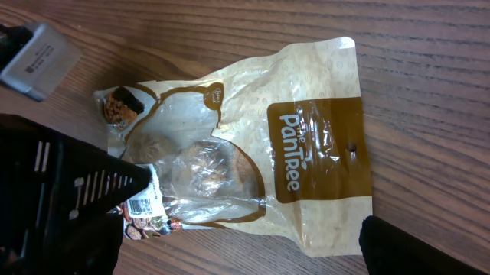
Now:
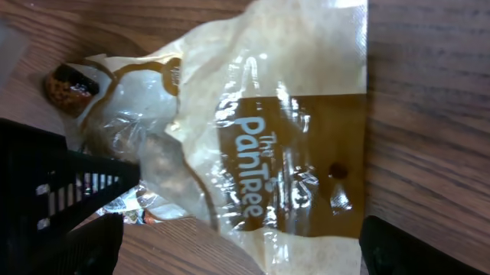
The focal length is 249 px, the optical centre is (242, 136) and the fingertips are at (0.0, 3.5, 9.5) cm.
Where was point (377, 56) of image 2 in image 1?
[366, 88]
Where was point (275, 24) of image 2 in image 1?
[303, 57]
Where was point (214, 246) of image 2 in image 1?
[226, 240]
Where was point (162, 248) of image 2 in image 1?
[174, 245]
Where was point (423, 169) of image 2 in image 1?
[398, 171]
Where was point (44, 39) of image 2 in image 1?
[86, 55]
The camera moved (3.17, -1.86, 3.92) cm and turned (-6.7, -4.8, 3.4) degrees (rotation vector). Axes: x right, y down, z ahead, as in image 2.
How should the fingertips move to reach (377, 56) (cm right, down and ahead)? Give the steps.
Match in image 1: (366, 88)
Lens distortion: small
Without the rotation = (366, 88) rotated by (6.7, 4.8, -3.4) degrees = (394, 45)
Shift in x = 394 - 377 = 17 px
Pixels from centre = 394 - 242 = 152 px
Depth = (focal length × move right - pixels from centre × move ahead) / shift = (249 × 3.17 - 152 × 3.92) / 17 = (789.33 - 595.84) / 17 = 193.49 / 17 = 11.4 cm
Right of the camera = (x - centre x) × depth / focal length = (377 - 242) × 11.4 / 249 = 6.2 cm
Down from the camera = (y - centre y) × depth / focal length = (56 - 136) × 11.4 / 249 = -3.7 cm
From the fingertips = (right, down, depth) - fingertips = (6.2, -3.7, 11.4) - (0.0, 3.5, 9.5) = (6.2, -7.2, 1.9) cm
Between the fingers? no
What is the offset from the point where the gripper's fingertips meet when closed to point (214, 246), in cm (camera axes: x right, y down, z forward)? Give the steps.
Match in image 1: (226, 240)
Lens distortion: small
Without the rotation = (226, 240) rotated by (6.7, 4.8, -3.4) degrees = (252, 207)
Shift in y = 207 - 246 = -39 px
Pixels from centre = 207 - 136 = 71 px
Depth = (focal length × move down - pixels from centre × move ahead) / shift = (249 × (-1.86) - 71 × 3.92) / (-39) = (-463.14 - 278.32) / (-39) = -741.46 / (-39) = 19.0 cm
Right of the camera = (x - centre x) × depth / focal length = (214 - 242) × 19.0 / 249 = -2.1 cm
Down from the camera = (y - centre y) × depth / focal length = (246 - 136) × 19.0 / 249 = 8.4 cm
From the fingertips = (right, down, depth) - fingertips = (-2.1, 8.4, 19.0) - (0.0, 3.5, 9.5) = (-2.1, 4.9, 9.5) cm
Between the fingers? no
